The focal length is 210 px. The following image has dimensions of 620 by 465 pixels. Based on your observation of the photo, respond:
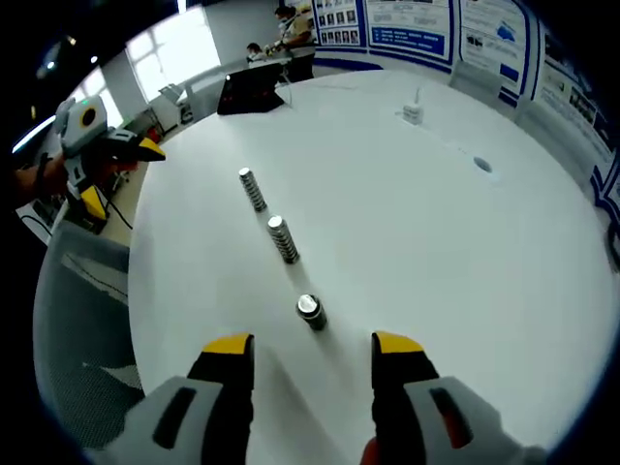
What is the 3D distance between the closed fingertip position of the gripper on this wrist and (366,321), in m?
0.050

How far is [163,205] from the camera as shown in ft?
0.944

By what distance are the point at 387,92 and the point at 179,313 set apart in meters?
0.680

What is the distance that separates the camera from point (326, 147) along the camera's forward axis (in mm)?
296

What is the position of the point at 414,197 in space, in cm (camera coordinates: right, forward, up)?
(12.1, 22.0, 5.1)

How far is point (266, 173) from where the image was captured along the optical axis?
278 millimetres

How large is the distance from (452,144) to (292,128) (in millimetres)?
309

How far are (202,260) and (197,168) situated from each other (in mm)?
226

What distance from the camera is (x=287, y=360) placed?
14.4 centimetres

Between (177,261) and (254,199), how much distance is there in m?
0.127

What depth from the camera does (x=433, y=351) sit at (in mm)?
129

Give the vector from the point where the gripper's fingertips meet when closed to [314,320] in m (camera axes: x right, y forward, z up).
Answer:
(-0.003, 0.000, 0.010)

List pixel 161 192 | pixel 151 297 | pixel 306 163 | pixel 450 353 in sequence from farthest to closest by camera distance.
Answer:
pixel 161 192 > pixel 306 163 > pixel 151 297 > pixel 450 353

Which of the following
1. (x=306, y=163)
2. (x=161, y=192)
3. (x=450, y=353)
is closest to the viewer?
(x=450, y=353)

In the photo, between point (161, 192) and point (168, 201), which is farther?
point (161, 192)

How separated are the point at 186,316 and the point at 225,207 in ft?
0.484

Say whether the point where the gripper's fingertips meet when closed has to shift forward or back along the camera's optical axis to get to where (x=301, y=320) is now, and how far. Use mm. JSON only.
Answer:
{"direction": "forward", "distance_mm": 38}

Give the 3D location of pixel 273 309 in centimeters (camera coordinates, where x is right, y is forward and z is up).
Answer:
(-3.5, 17.1, -6.2)

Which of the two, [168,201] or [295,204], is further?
[168,201]

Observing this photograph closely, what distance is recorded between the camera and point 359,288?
0.564 feet

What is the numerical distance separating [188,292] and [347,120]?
0.390 metres

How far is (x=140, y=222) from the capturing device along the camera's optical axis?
27.8 centimetres

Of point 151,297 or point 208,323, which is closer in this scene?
point 208,323

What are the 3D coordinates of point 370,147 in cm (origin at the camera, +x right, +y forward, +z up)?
(8.9, 28.5, 14.3)

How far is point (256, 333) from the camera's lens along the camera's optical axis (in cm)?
16.0

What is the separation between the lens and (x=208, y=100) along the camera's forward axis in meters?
0.952

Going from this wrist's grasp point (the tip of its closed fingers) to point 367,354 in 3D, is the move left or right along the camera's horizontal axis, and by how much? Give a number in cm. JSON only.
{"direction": "right", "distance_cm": 3.9}
